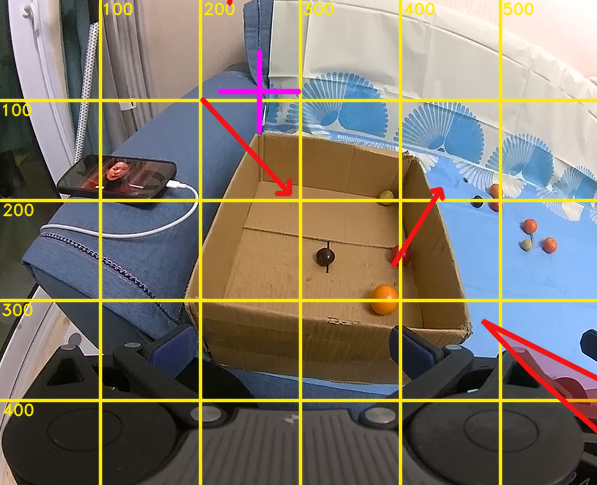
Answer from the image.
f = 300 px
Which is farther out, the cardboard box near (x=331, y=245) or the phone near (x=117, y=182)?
cardboard box
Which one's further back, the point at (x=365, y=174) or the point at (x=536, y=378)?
point at (x=365, y=174)
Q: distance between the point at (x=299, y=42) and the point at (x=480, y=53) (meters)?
0.481
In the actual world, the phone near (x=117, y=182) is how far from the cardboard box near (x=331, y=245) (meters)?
0.314
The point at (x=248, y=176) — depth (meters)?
0.450
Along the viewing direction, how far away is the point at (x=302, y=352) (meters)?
0.289
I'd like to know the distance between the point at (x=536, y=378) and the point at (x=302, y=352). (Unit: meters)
0.246
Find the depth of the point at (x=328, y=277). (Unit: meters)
0.408
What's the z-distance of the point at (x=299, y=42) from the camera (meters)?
0.610
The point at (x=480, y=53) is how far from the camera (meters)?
0.553
